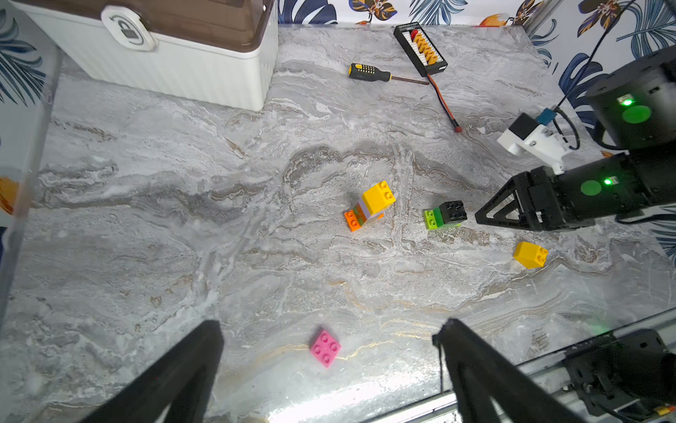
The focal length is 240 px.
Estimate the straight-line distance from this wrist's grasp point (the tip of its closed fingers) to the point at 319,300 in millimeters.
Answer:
280

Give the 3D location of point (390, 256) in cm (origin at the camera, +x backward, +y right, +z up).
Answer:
(-39.7, 9.8, -8.8)

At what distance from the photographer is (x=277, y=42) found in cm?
47.8

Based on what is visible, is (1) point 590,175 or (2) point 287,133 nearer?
(1) point 590,175

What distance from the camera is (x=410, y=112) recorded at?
509 millimetres

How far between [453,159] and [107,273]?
0.609 metres

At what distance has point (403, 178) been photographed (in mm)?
451

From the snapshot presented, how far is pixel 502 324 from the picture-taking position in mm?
386

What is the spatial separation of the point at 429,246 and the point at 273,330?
0.282 meters

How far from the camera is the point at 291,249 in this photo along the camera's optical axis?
37.7cm

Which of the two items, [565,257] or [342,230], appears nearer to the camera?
[342,230]

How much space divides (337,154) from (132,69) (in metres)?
0.360

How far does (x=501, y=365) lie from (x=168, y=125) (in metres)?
0.516

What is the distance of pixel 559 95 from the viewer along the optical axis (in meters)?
0.604

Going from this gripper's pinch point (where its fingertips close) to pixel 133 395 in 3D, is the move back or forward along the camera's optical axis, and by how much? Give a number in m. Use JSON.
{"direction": "back", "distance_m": 0.036}

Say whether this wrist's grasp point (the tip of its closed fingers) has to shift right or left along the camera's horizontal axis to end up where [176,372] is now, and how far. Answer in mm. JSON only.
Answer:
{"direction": "left", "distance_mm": 46}

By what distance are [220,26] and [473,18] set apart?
27.35 inches

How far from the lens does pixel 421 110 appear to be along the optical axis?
0.516 meters

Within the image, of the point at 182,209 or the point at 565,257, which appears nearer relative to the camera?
the point at 182,209

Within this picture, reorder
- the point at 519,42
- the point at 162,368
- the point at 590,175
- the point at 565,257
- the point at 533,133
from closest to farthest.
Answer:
the point at 162,368 < the point at 590,175 < the point at 533,133 < the point at 565,257 < the point at 519,42

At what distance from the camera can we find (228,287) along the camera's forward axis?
0.346 metres

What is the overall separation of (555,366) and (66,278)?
0.734m

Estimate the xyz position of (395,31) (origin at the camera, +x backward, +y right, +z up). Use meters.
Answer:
(-0.582, 0.155, 0.388)

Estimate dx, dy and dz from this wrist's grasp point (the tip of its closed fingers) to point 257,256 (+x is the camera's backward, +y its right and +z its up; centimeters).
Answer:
(-27.1, -11.6, -3.2)

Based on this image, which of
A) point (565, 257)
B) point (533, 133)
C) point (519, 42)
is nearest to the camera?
point (533, 133)

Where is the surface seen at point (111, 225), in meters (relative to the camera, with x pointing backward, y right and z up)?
(-0.351, -0.330, -0.035)

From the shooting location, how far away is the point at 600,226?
480 millimetres
